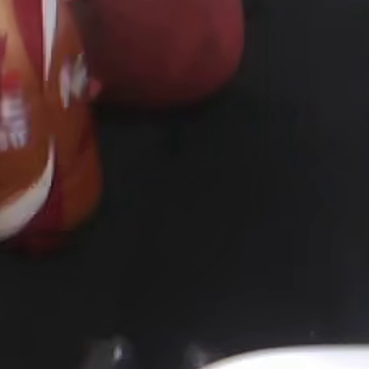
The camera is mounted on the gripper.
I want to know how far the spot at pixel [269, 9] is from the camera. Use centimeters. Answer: 46.4 centimeters
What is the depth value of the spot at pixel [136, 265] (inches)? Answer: 10.7 inches
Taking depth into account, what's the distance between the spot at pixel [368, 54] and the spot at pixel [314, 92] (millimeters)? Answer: 47 millimeters
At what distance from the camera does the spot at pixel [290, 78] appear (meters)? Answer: 0.386 meters
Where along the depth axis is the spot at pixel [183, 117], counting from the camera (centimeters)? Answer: 36.1 centimeters
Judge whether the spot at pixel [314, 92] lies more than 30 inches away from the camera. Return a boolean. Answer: False
